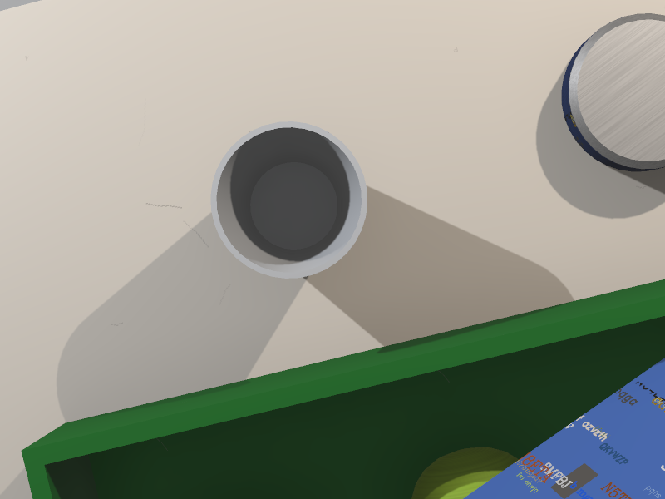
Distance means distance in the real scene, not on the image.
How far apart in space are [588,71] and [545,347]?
15.6 cm

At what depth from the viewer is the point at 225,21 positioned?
0.861m

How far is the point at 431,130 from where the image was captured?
0.860 metres

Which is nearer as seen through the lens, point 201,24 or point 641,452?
point 641,452

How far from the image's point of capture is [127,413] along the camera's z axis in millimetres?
816

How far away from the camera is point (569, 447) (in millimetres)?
736

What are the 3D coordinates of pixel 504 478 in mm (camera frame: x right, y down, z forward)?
(84, 111, 739)

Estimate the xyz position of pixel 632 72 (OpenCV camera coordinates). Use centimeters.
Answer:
(16.3, -9.6, 82.5)

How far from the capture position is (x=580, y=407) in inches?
33.73

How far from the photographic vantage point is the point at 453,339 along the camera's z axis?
0.786 m

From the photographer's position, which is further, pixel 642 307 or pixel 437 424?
pixel 437 424

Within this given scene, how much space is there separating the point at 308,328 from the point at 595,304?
166 mm

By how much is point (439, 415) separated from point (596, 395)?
89 millimetres

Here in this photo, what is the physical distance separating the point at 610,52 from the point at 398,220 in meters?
0.149

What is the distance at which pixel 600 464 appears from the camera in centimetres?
71.6

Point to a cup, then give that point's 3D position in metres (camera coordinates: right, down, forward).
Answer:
[288,200], at (-0.025, -0.028, 0.856)

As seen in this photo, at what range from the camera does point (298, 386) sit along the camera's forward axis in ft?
2.428
